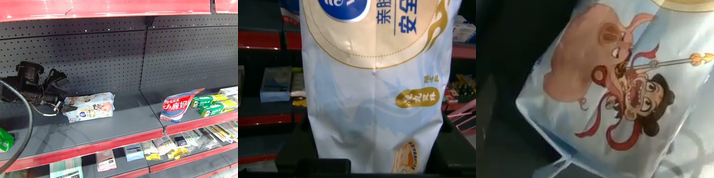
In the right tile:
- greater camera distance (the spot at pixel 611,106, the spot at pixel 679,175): The spot at pixel 679,175.
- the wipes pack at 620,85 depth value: 132 mm.
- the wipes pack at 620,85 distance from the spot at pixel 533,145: 148 mm.
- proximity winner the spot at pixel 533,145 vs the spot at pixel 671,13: The spot at pixel 671,13.
